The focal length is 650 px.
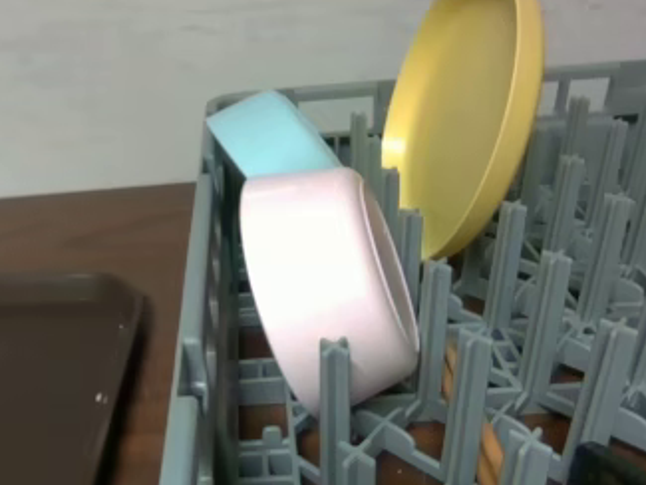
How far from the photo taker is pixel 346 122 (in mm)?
533

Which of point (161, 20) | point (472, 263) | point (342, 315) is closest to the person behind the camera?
point (342, 315)

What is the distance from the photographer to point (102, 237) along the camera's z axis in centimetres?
51.3

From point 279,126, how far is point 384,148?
11.7 centimetres

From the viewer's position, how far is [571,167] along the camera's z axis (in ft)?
1.31

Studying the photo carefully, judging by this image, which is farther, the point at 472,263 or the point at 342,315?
the point at 472,263

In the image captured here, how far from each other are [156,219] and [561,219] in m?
0.31

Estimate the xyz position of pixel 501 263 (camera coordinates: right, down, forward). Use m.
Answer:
(0.094, 0.012, 0.363)

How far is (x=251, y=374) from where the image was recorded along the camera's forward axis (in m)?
0.35

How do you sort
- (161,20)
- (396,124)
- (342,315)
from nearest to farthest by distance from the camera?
(342,315), (396,124), (161,20)

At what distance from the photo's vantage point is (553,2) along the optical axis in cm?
58.1

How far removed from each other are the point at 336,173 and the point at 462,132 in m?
0.14

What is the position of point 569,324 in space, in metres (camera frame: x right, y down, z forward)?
(0.137, 0.047, 0.383)

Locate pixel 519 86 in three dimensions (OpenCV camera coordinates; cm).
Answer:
(9.0, -7.3, 31.9)

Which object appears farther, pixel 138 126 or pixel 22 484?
pixel 138 126

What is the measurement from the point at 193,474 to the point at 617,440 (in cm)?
22.1

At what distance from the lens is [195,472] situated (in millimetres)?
190

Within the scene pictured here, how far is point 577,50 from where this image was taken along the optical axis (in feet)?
1.98

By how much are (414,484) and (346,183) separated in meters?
0.14

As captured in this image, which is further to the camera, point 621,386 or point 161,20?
point 161,20

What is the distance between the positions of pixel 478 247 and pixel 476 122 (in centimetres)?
8.0

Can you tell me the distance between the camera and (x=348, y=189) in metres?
0.29

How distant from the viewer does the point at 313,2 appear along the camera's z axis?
55.1cm
